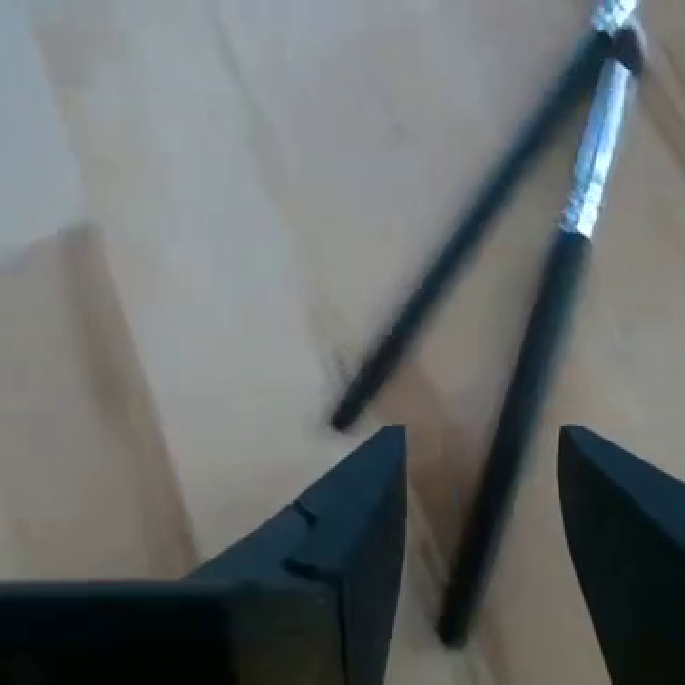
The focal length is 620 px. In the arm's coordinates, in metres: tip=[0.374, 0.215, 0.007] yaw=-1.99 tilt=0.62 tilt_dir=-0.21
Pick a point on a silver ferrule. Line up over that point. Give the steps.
Silver ferrule: at (615, 92)
Going straight down, the gripper lands at: (496, 453)
Gap right in the picture ≈ 0.029 m
Gap up in the picture ≈ 0.081 m
Picture right, in the arm's axes = (cos(yaw), sin(yaw)) = (cos(-1.99), sin(-1.99)) = (-0.407, -0.913)
Picture up, in the arm's axes = (-sin(yaw), cos(yaw)) = (0.913, -0.407)
Move = gap right × picture right + gap up × picture up = 0.029 × (-0.407, -0.913) + 0.081 × (0.913, -0.407) = (0.062, -0.059) m
New position = tip + move = (0.374, 0.215) + (0.062, -0.059) = (0.436, 0.156) m
Length of the move = √(0.062² + (-0.059)²) = 0.086 m
Already lined up (within 0.02 m)? 0.086 ≥ 0.02, so no
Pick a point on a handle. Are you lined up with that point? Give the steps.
Handle: at (567, 254)
Going straight down, the gripper lands at: (496, 453)
Gap right in the picture ≈ 0.016 m
Gap up in the picture ≈ 0.041 m
Picture right, in the arm's axes = (cos(yaw), sin(yaw)) = (cos(-1.99), sin(-1.99)) = (-0.407, -0.913)
Picture up, in the arm's axes = (-sin(yaw), cos(yaw)) = (0.913, -0.407)
Move = gap right × picture right + gap up × picture up = 0.016 × (-0.407, -0.913) + 0.041 × (0.913, -0.407) = (0.031, -0.031) m
New position = tip + move = (0.374, 0.215) + (0.031, -0.031) = (0.405, 0.184) m
Length of the move = √(0.031² + (-0.031)²) = 0.044 m
Lined up (within 0.02 m)? 0.044 ≥ 0.02, so no
